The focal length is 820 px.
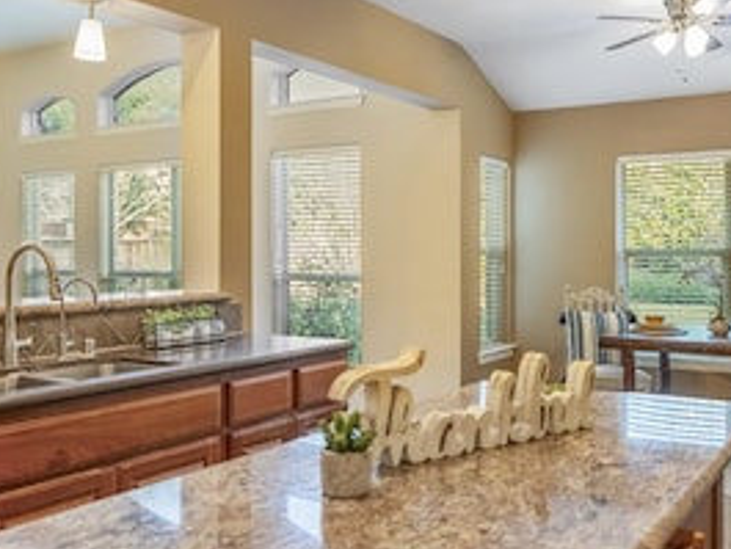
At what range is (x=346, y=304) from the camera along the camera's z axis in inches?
245

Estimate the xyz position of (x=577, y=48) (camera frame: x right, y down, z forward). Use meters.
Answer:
(1.44, -1.53, 5.37)

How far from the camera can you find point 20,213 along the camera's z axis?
754 cm

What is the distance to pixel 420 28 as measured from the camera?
5136mm

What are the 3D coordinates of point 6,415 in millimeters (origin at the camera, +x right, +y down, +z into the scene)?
(-990, 384, 2333)

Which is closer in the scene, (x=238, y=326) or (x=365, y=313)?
(x=238, y=326)

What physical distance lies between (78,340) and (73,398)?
0.79m

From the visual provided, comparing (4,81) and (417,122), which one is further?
(4,81)

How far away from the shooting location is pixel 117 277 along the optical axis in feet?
23.2

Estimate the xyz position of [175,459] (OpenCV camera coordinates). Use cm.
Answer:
(-64, 62, 282)

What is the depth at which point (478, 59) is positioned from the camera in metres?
5.79

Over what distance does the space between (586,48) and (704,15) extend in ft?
4.29

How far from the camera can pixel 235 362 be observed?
9.98 ft

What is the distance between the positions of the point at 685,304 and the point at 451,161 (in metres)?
2.03

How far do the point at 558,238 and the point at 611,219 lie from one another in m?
0.44

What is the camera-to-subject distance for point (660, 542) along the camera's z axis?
1.16 metres

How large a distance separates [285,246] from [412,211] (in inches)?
49.2

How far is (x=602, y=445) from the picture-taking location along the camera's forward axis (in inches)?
64.7

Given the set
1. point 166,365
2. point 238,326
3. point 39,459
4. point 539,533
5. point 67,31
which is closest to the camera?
point 539,533

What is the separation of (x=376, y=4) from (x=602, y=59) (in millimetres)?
1734

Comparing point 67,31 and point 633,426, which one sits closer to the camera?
point 633,426

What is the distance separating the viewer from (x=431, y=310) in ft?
18.7

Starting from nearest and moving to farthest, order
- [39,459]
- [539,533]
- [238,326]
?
[539,533]
[39,459]
[238,326]
